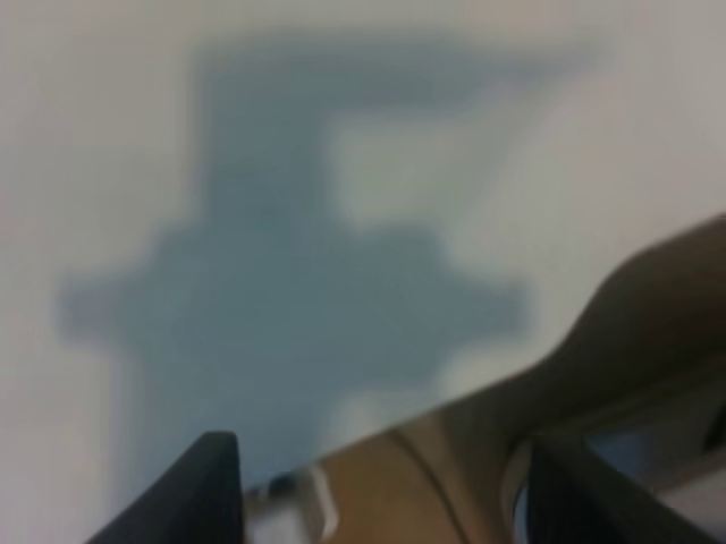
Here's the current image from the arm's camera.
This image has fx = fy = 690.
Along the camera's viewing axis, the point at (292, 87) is 0.280 meters out.
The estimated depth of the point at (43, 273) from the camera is 0.297 meters.
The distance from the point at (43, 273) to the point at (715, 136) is 0.276 meters.
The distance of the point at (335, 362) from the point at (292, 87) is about 0.113 meters.
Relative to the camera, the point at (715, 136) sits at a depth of 0.263 meters.
